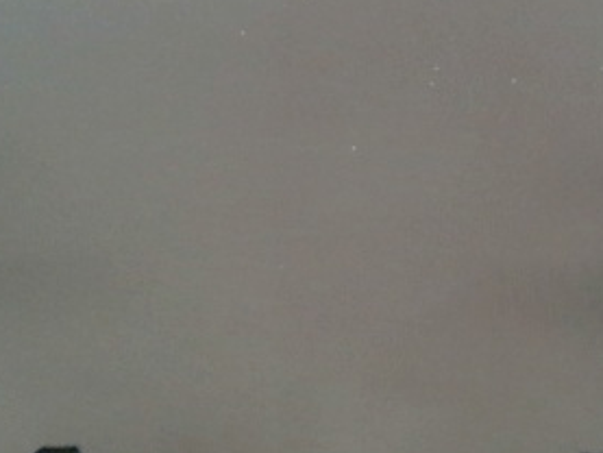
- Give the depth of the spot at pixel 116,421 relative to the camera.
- That's 67.5 cm.
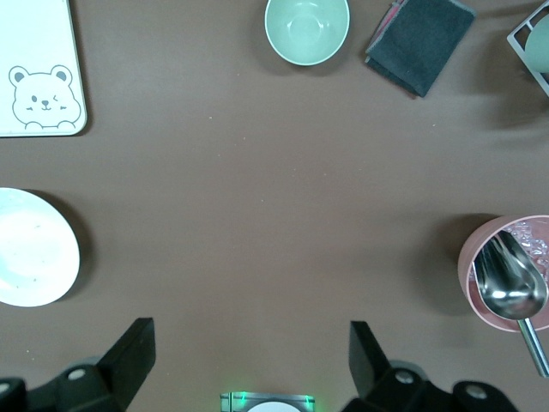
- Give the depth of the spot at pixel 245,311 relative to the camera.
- That's 64.3 cm.
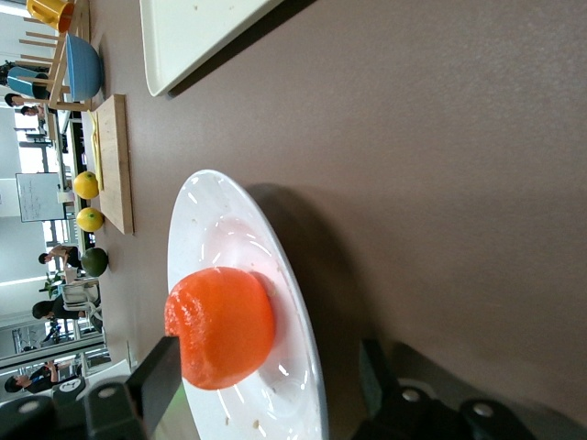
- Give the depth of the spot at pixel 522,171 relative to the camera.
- That's 10.7 cm.
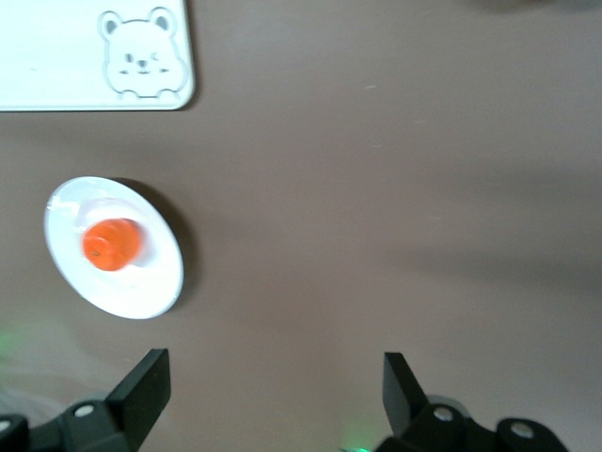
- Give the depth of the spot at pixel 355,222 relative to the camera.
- That's 45.0 cm.
